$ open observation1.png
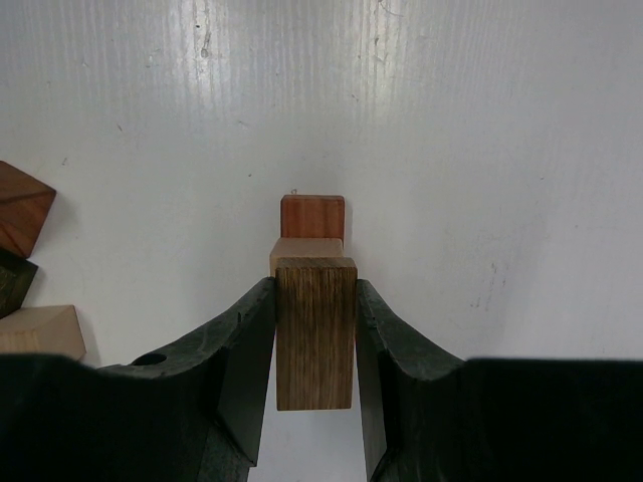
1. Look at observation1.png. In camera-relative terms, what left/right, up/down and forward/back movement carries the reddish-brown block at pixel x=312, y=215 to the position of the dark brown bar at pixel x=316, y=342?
0.003 metres to the right, 0.050 metres down, 0.037 metres back.
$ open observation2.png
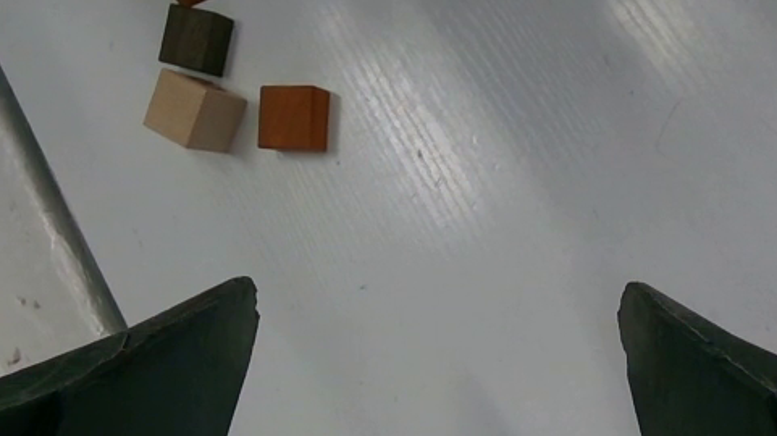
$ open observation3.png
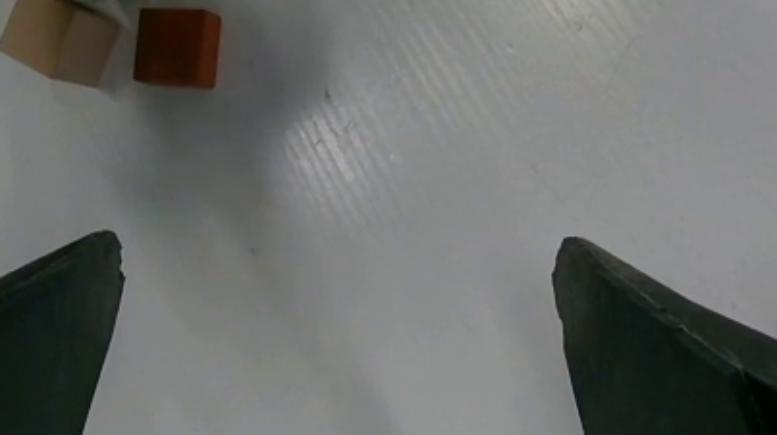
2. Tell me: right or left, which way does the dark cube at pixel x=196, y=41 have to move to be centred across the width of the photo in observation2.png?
Right.
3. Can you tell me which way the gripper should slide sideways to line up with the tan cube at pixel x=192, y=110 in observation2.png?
Left.
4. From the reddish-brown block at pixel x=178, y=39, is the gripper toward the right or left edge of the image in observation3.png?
Right.
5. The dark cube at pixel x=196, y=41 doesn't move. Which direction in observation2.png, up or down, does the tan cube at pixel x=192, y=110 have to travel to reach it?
Up.
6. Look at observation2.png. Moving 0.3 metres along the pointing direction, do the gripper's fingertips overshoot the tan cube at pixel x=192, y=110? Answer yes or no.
Yes.
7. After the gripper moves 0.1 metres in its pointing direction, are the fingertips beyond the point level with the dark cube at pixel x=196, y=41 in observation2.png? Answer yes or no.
No.
